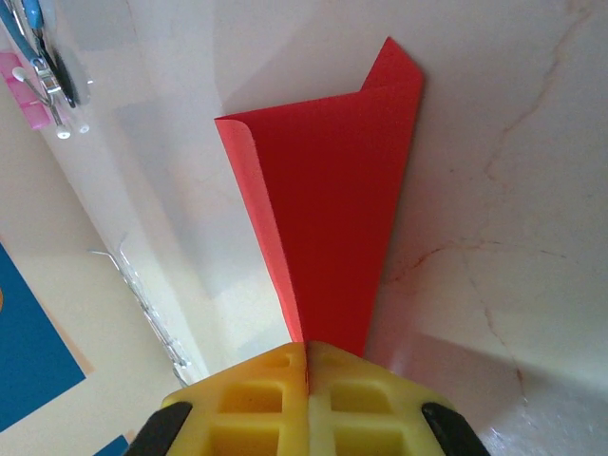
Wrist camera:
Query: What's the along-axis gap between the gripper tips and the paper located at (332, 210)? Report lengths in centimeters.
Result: 0.9 cm
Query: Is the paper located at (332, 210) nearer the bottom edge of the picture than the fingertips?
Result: no
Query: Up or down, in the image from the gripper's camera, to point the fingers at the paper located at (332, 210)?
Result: up
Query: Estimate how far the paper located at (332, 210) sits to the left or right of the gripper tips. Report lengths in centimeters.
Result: right: 0.6 cm
